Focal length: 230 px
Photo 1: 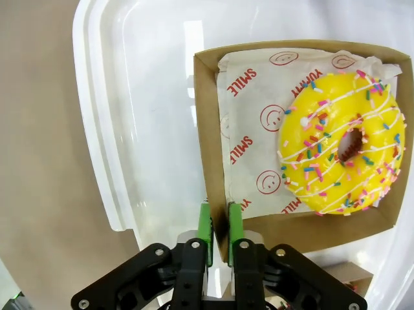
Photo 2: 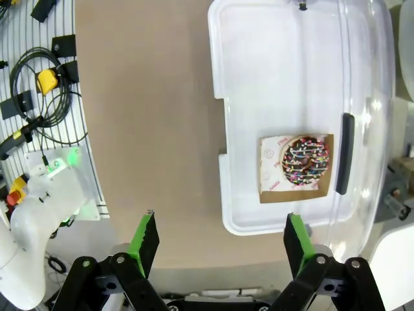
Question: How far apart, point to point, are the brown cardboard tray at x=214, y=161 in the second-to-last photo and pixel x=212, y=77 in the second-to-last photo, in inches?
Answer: Approx. 2.0 inches

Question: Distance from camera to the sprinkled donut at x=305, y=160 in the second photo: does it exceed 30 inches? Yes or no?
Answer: No

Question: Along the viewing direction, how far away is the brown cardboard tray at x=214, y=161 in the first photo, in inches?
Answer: Approx. 5.5 inches

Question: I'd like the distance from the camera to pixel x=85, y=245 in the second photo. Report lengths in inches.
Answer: Approx. 66.0 inches

